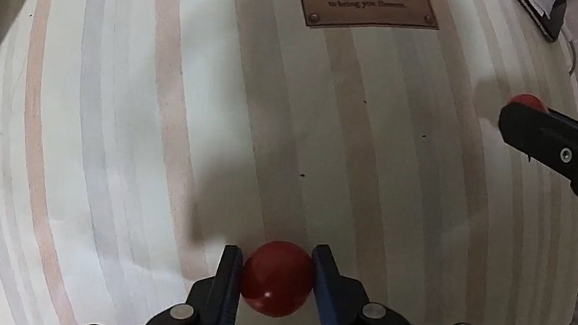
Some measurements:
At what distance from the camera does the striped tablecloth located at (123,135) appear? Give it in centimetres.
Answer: 12.6
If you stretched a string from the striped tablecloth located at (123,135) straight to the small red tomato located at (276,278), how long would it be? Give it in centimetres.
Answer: 9.1
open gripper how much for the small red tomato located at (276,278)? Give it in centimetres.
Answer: 2.9
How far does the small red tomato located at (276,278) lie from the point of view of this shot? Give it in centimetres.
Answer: 10.8
